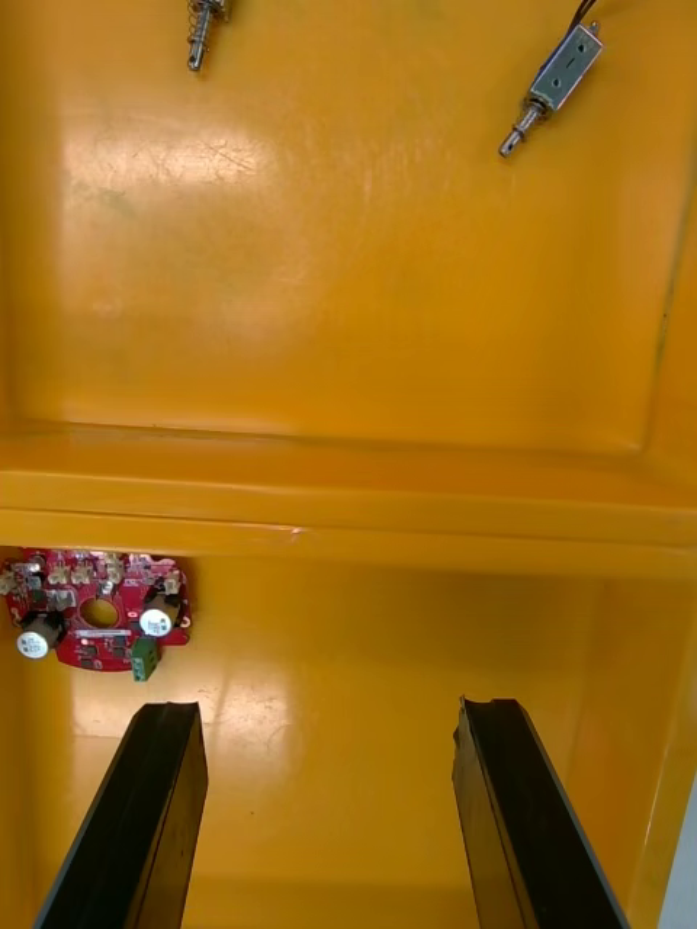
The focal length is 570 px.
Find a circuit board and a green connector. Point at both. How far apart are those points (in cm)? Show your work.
Circuit board: pixel (93, 611), depth ≈ 28.5 cm
Green connector: pixel (144, 656), depth ≈ 27.7 cm
Offset across the image ≈ 3.4 cm
Depth offset = 28.5 - 27.7 = 0.8 cm
Distance = sqrt(offset across the image^2 + depth offset^2) = sqrt(3.4^2 + 0.8^2) = 3.5 cm
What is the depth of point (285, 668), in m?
0.299
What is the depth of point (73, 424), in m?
0.270
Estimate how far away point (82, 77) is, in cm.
23.6
